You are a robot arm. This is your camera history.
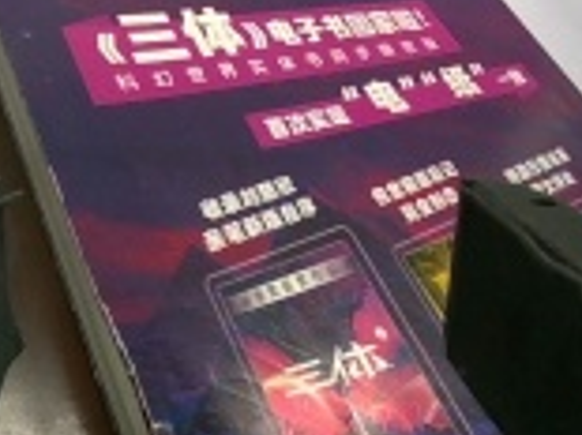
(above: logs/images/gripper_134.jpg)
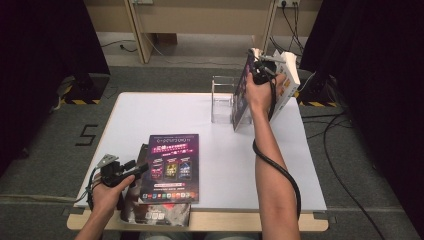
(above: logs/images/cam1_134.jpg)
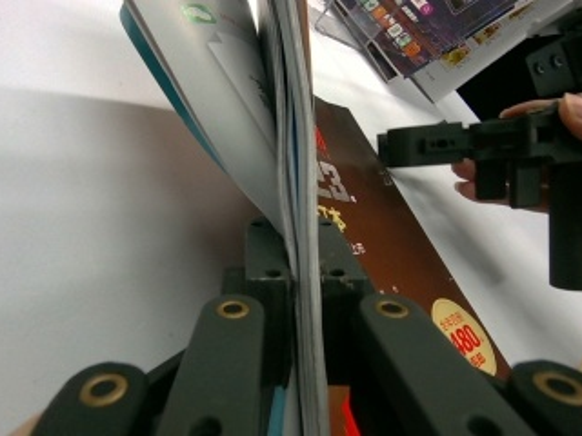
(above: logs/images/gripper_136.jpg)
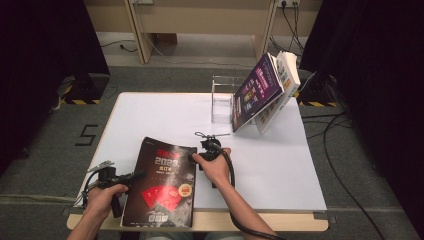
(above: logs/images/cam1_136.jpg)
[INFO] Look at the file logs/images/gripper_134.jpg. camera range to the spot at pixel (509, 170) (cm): 22.8
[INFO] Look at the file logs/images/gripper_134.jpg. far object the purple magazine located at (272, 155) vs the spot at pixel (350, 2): spot at pixel (350, 2)
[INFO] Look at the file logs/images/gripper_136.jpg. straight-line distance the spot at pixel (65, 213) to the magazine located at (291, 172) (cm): 7.7
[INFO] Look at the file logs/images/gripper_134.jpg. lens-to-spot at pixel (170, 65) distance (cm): 18.6
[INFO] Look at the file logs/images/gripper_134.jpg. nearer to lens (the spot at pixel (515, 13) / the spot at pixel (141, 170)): spot at pixel (141, 170)
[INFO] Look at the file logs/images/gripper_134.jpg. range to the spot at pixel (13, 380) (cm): 12.9
